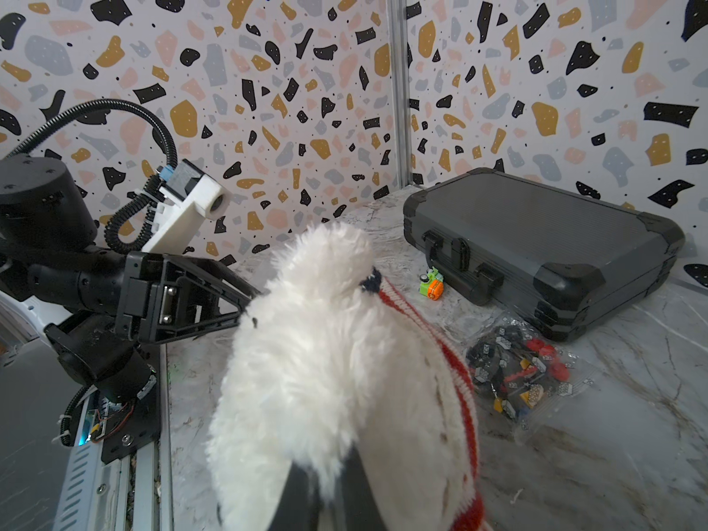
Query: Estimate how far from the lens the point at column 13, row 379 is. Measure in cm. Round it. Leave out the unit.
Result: 48
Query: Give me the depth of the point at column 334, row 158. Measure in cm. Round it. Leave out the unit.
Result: 81
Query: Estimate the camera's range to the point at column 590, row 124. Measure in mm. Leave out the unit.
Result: 527
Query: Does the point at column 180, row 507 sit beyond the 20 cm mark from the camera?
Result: yep
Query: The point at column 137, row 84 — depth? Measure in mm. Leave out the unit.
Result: 536
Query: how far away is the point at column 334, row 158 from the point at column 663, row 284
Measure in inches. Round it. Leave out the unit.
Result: 26
